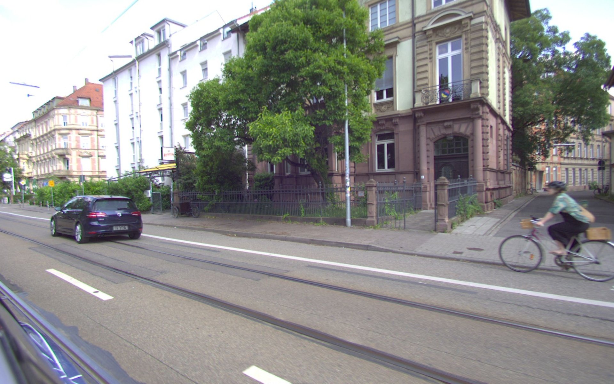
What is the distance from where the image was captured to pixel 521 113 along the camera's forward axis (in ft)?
94.5

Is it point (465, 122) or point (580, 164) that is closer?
point (465, 122)

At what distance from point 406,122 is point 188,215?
13081 millimetres

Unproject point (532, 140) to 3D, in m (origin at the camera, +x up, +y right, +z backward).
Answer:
(4.92, 23.09, -31.93)

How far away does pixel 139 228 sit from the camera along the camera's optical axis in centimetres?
917

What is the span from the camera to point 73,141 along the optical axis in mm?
53431

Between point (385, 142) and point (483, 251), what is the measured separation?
34.9 feet

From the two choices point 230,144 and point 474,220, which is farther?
point 230,144

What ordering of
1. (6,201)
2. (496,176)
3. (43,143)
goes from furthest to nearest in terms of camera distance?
(43,143), (6,201), (496,176)

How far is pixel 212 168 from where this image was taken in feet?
56.8

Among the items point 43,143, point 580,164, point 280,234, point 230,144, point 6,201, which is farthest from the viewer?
point 43,143

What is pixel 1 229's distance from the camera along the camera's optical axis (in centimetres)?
1536

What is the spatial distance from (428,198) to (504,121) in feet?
25.0

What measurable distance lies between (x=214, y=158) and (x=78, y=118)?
2049 inches

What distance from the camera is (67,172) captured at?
52.5m

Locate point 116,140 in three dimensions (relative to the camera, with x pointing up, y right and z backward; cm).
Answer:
(606, -2277, -3912)

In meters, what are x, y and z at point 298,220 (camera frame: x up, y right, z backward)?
(-1.20, -0.18, -13.60)

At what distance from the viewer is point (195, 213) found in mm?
17592

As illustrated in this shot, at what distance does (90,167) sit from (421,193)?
57473 mm

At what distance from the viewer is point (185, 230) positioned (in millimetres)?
14333

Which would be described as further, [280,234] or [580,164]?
[580,164]

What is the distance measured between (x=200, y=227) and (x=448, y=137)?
40.9ft

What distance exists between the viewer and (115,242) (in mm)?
8852
